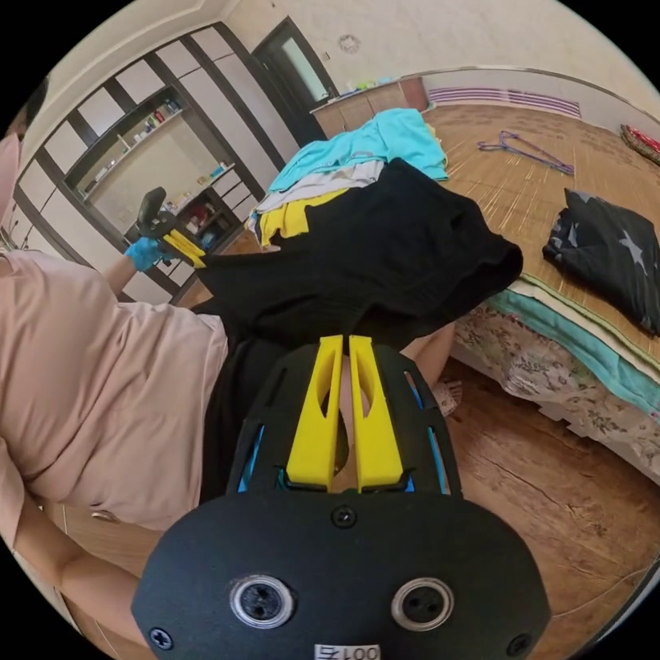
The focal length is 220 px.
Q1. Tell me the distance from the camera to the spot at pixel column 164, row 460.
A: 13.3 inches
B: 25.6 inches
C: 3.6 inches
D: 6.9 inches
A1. D

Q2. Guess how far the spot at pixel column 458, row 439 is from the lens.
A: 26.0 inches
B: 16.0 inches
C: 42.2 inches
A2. A

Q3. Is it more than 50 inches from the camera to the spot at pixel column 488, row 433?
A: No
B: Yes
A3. A

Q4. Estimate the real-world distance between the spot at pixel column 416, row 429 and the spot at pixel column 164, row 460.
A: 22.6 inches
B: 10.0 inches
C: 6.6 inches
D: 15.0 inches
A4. B

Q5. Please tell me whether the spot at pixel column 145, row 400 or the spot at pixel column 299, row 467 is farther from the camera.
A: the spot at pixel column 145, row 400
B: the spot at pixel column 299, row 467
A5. A

